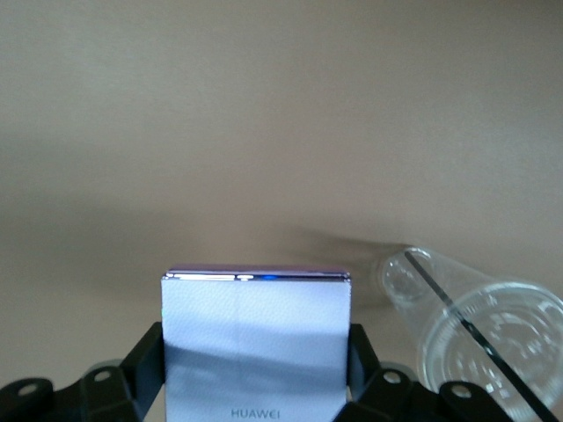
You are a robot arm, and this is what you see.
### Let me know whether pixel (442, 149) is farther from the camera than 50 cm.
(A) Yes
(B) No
B

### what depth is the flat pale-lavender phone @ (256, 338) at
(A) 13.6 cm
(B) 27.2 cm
A

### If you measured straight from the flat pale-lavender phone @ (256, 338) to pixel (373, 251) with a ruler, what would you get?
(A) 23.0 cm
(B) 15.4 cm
A

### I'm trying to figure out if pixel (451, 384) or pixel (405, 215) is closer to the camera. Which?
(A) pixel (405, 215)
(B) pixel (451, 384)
B

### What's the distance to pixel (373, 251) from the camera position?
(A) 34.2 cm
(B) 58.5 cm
A

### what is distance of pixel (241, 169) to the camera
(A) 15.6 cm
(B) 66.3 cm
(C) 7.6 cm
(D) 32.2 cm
D

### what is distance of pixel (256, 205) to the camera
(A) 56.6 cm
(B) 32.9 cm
B

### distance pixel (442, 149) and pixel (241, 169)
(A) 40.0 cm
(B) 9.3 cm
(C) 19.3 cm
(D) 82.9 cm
C

